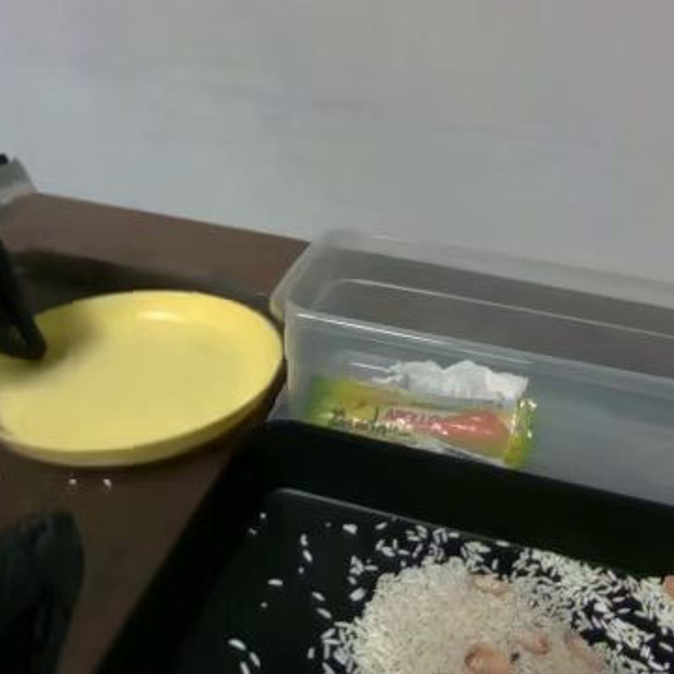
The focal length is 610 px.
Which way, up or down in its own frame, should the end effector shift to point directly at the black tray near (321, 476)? Move down.
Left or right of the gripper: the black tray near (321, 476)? My answer: left.
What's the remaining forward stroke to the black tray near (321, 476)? About 18.9 centimeters, forward only.
